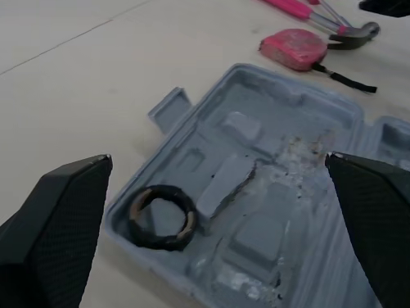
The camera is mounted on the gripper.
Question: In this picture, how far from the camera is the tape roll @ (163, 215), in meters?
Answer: 0.190 metres

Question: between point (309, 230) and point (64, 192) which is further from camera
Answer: point (309, 230)

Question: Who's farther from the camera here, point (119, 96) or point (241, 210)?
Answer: point (119, 96)

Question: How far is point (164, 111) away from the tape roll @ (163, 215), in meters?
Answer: 0.085 metres

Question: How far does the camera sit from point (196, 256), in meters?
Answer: 0.176 metres

